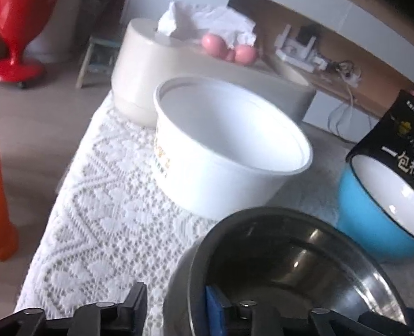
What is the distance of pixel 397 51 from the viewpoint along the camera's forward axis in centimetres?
159.2

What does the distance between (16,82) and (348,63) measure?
1.880m

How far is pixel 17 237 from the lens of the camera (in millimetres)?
608

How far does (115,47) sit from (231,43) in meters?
0.949

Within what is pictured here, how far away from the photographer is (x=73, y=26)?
1348mm

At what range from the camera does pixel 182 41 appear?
33.6 cm

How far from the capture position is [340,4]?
4.694ft

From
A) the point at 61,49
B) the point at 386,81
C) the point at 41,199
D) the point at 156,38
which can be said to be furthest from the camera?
the point at 386,81

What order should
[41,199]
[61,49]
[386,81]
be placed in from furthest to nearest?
[386,81]
[61,49]
[41,199]

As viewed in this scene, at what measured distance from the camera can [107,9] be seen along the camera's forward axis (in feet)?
4.979

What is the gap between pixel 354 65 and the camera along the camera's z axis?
1.948m

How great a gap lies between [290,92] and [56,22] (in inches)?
50.28

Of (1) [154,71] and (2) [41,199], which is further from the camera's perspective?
(2) [41,199]

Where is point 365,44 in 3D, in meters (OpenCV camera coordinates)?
(0.867, -0.690, 1.567)

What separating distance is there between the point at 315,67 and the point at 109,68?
123.8cm

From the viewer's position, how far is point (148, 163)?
319 mm

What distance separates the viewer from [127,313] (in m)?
0.095

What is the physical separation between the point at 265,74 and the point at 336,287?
23.1cm

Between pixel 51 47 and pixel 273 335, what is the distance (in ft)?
5.070

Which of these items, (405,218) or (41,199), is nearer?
(405,218)

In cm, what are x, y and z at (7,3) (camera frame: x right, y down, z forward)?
(-66.9, -60.8, 89.7)

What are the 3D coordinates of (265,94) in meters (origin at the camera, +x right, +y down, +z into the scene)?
(0.067, -0.084, 0.365)

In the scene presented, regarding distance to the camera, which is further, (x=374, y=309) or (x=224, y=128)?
(x=224, y=128)
